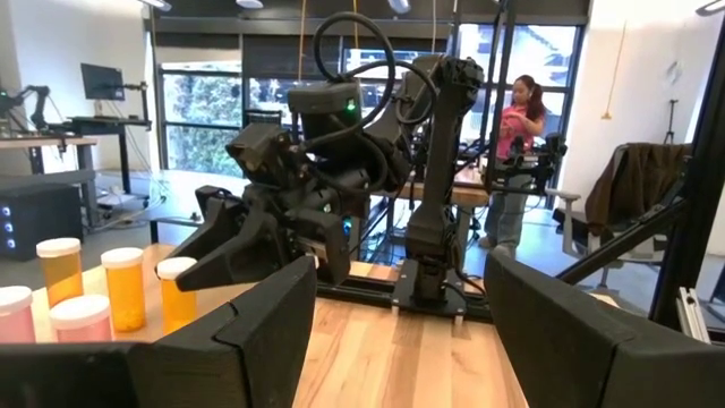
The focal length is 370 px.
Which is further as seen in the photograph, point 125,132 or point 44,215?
point 125,132

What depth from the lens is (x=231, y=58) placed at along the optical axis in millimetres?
4512

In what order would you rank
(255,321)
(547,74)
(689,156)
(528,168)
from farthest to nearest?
(547,74), (528,168), (689,156), (255,321)

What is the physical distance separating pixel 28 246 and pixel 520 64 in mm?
4890

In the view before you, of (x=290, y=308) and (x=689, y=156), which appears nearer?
(x=290, y=308)

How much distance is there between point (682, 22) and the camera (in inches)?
137.17

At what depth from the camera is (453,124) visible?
0.558m

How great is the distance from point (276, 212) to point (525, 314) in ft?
0.798

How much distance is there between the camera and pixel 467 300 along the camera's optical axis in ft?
2.124

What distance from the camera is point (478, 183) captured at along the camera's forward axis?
2.015 m

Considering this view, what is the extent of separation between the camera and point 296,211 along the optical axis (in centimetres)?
30.5

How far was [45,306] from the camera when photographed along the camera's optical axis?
310 mm

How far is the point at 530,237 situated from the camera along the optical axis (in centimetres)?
367.0

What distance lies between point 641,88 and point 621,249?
4.125m

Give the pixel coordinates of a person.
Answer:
(519, 126)

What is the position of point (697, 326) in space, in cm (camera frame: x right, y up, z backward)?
(46.9, -16.9, -51.4)

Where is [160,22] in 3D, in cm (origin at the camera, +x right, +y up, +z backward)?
(-258.5, 232.5, -455.4)

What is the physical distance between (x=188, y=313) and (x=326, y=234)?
0.126 meters
